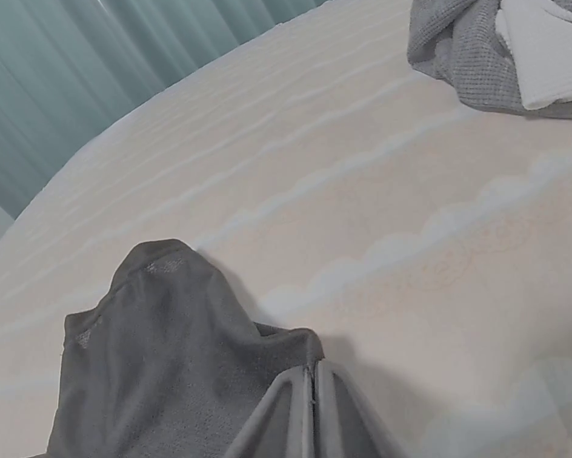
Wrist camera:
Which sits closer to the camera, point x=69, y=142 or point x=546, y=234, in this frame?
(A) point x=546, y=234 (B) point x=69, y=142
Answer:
A
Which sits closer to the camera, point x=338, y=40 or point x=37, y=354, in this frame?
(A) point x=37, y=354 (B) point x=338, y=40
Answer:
A
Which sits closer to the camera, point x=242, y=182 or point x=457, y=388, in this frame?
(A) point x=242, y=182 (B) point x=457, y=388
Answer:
B
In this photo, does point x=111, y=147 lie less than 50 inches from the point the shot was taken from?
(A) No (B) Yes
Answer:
B
